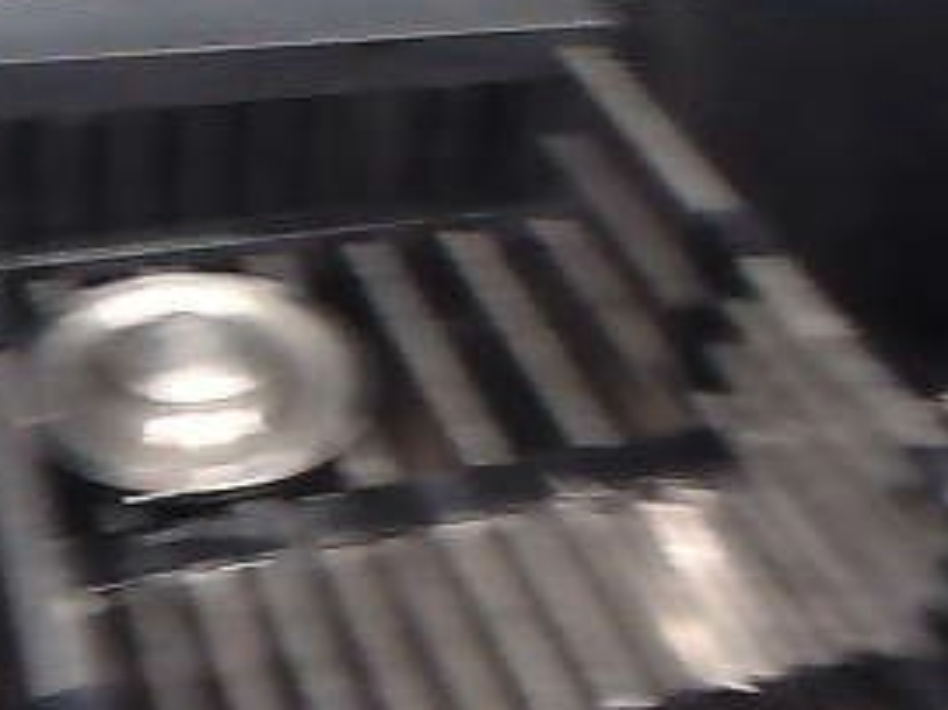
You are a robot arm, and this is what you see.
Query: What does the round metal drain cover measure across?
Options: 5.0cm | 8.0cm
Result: 8.0cm
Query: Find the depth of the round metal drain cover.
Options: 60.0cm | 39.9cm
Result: 39.9cm
